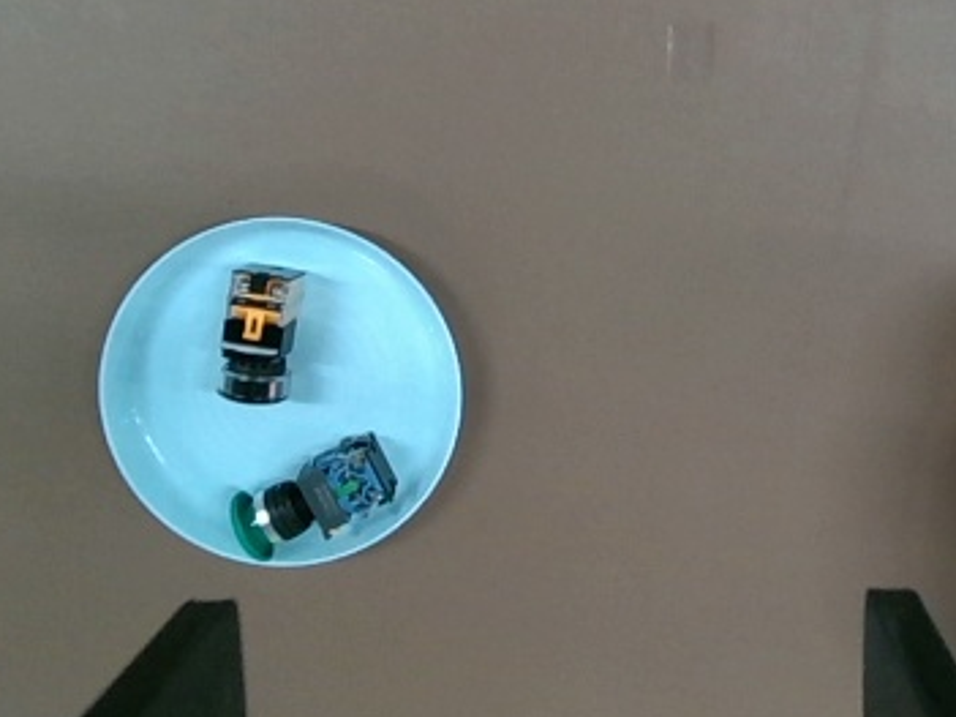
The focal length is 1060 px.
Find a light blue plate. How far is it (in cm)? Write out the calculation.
Location: (374, 358)
Edges: (99, 392), (461, 392)
Size in the image = 461 - 99 = 362 px
Real size: about 18.6 cm
Depth = focal length * real size / size in the image = 1060 * 18.6 / 362 = 54.5 cm
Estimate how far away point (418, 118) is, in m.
0.55
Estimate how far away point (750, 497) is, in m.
0.58
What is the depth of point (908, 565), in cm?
58.8
